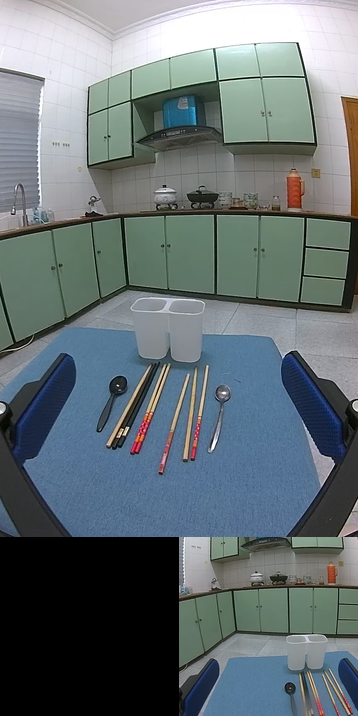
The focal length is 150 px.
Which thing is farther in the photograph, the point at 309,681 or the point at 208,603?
the point at 208,603

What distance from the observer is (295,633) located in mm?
2228

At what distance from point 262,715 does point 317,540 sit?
2.198m

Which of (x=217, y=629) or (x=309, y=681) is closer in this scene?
(x=309, y=681)

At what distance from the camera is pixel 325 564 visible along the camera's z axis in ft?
7.327

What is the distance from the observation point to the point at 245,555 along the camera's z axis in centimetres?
245.4

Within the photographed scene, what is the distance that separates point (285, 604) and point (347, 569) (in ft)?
4.269

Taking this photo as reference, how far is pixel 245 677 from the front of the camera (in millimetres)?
526

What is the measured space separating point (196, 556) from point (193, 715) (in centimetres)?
263.7

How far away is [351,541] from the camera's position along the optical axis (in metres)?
1.941

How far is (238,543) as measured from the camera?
215.7 centimetres

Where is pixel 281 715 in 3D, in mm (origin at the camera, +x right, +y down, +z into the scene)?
(30, 243, 339)

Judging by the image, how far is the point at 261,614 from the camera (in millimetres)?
2309

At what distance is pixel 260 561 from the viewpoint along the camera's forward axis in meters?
2.578

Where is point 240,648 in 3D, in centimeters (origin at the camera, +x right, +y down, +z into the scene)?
(-39.5, 29.9, 198.5)

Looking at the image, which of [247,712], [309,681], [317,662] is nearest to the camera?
[247,712]

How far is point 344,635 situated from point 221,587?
8.227 feet

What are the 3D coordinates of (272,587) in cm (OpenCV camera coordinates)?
(5.3, -58.9, 212.0)

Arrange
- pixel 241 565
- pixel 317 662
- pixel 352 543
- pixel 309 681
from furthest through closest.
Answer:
1. pixel 241 565
2. pixel 352 543
3. pixel 317 662
4. pixel 309 681

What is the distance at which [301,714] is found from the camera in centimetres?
33.5

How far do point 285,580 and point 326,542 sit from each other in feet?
3.029

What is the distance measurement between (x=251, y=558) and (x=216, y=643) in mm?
1743

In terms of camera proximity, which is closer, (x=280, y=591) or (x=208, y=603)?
(x=208, y=603)
